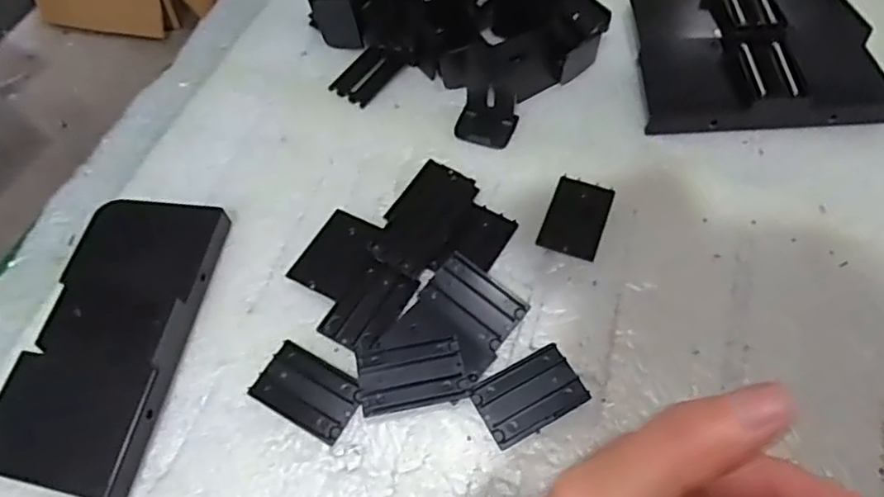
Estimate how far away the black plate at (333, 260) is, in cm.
37.2
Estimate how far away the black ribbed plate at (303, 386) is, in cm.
33.0
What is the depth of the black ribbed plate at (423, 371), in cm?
33.0
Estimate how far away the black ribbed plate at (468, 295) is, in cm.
35.6
